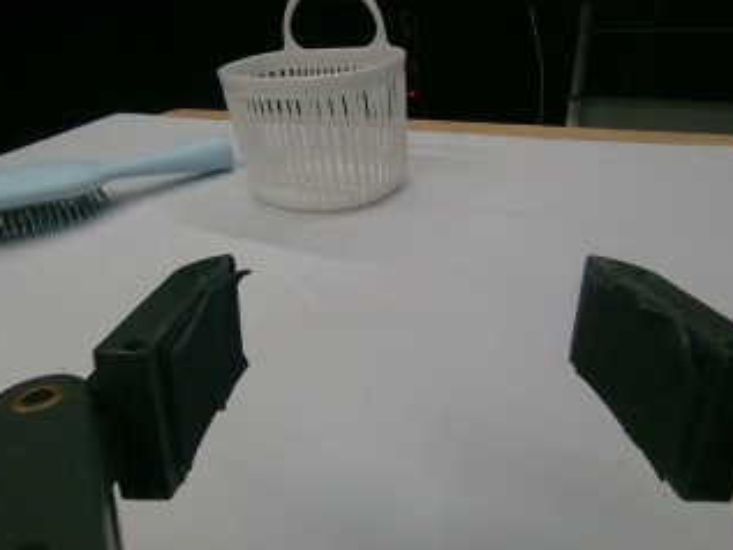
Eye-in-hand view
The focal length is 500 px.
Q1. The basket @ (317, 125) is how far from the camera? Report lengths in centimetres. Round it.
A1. 32 centimetres.

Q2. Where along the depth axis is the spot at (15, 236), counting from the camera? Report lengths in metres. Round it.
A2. 0.38 metres.

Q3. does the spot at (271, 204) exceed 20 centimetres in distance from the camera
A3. Yep.

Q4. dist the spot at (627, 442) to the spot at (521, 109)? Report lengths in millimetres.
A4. 1605 millimetres.

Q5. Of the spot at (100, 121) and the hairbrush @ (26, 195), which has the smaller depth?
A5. The hairbrush @ (26, 195).

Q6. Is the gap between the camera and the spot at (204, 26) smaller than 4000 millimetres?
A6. Yep.

